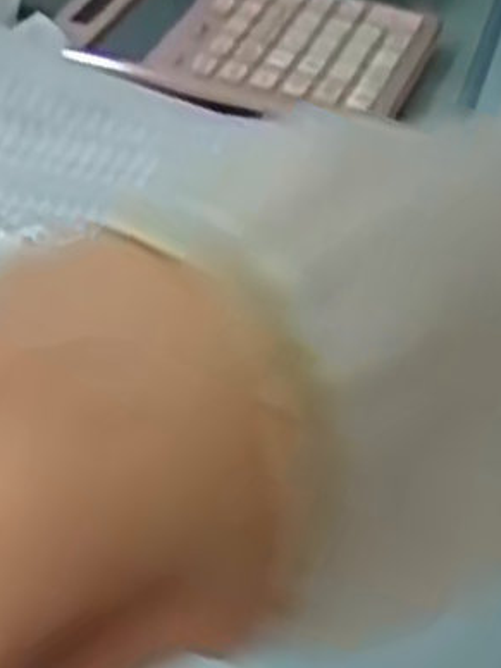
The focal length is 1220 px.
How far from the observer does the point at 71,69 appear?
1.917ft

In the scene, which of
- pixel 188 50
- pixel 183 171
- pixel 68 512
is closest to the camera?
pixel 68 512

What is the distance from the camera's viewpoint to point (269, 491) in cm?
17.5

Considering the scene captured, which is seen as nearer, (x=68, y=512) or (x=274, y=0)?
(x=68, y=512)

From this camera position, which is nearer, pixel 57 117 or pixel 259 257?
pixel 259 257

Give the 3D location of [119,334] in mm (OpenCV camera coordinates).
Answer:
(-20, 0, 183)

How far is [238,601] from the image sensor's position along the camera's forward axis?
18.5 cm

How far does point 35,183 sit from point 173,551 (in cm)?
38.8

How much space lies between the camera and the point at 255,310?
180 millimetres

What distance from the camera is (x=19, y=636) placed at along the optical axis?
0.177 m

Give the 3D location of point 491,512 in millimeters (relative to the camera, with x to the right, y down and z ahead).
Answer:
(42, 31, 215)

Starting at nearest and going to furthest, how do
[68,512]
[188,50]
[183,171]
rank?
[68,512] < [183,171] < [188,50]

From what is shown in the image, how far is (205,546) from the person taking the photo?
0.176 meters

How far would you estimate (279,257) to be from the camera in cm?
18.9

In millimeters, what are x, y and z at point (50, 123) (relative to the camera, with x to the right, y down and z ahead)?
(-92, -96, 571)

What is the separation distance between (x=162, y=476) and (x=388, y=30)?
1.560 feet

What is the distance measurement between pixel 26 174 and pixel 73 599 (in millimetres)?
393

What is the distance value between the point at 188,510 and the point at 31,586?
2.6 cm

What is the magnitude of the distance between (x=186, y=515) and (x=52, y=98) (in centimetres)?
43.6

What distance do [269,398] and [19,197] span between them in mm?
378

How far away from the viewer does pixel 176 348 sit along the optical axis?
0.179 metres

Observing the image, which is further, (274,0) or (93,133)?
(274,0)

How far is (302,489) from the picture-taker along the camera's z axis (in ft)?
0.583
